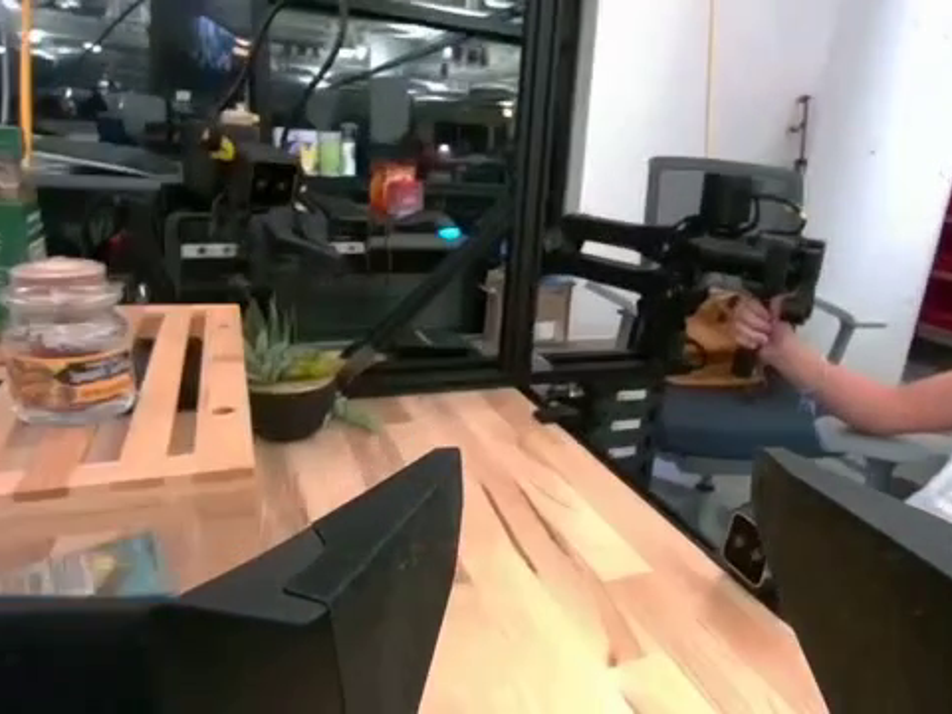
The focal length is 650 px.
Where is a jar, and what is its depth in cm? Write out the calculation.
Position in the image: (64, 338)
Edge pixels: (57, 257), (75, 423)
Apparent span = sqrt((75 - 57)**2 + (423 - 257)**2) = 167 px
True span ~ 6.4 cm
Depth = focal length * true span / apparent span = 650 * 6.4 / 167 = 24.9 cm
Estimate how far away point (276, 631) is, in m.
0.048
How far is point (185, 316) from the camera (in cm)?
39.5
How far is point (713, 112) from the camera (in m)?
3.132
